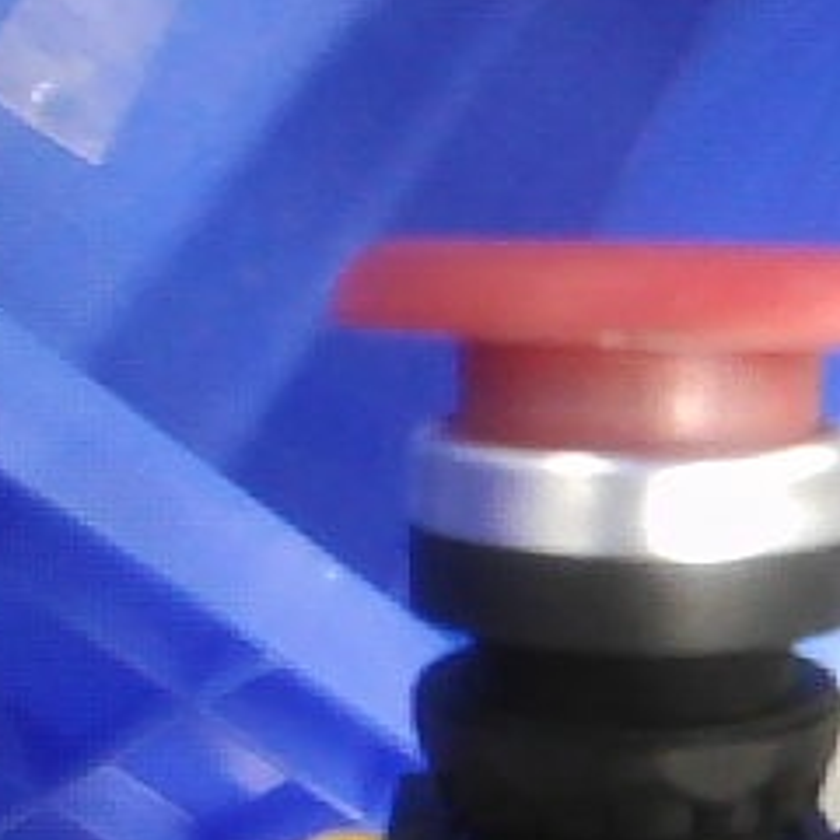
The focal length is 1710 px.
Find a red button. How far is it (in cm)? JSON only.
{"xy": [638, 288], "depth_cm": 9.4}
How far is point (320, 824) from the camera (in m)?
0.226
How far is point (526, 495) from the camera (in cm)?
10.0
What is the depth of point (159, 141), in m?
0.399
